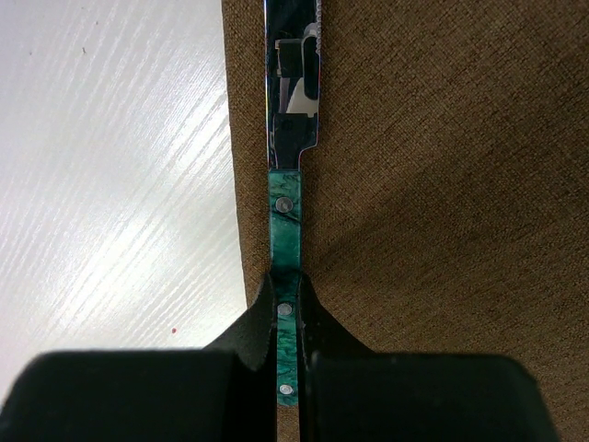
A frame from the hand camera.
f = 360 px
### Which sits further from the lens, the spot at pixel (x=16, y=296) or the spot at pixel (x=448, y=252)?
It's the spot at pixel (x=16, y=296).

### Depth reading at the spot at pixel (x=83, y=125)?
154mm.

### Report the depth value at the spot at pixel (x=415, y=153).
It's 126mm away.

### Say whether the spot at pixel (x=127, y=168) is located less than 400mm from the camera that shot this. Yes or no?
Yes.

### How far away from the viewer does the spot at pixel (x=305, y=321) sit?
About 91mm from the camera.

